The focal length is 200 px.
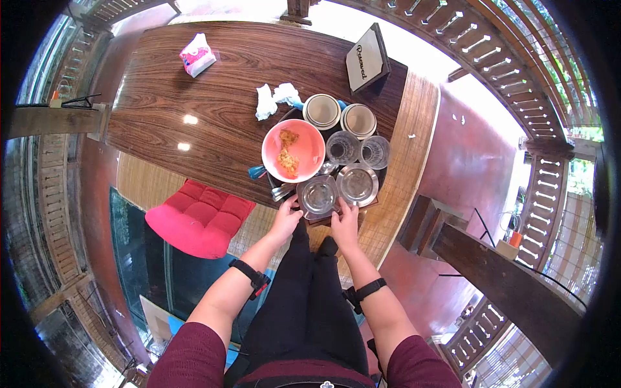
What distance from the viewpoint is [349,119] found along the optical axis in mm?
521

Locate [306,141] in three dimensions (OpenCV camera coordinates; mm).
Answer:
(2, -134, 505)

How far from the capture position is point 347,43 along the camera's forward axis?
1.656ft

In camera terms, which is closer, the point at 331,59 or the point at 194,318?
the point at 194,318

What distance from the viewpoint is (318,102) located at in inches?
19.73

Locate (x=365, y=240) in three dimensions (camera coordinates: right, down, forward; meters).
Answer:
(0.319, 0.256, 1.014)

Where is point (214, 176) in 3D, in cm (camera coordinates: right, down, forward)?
(-28.3, -4.9, 57.0)

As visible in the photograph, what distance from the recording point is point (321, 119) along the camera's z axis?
520mm

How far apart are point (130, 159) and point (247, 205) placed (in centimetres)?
94.1

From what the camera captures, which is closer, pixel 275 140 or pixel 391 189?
pixel 275 140

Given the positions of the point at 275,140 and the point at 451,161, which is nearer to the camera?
the point at 275,140

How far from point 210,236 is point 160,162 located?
336 millimetres

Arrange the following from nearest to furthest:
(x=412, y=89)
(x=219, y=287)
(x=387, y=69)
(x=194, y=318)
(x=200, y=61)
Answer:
(x=194, y=318) → (x=219, y=287) → (x=387, y=69) → (x=200, y=61) → (x=412, y=89)

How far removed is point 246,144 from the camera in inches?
21.86

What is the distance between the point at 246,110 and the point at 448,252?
969mm

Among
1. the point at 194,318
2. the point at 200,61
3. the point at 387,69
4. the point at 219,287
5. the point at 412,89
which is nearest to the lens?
the point at 194,318

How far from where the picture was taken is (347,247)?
0.42m

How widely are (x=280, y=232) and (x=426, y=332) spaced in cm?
184.8

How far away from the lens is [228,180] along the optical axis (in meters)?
0.57

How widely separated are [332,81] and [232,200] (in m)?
0.66

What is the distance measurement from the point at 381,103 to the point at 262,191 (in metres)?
0.45

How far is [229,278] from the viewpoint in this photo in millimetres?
326

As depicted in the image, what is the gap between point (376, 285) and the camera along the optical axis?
35.1cm
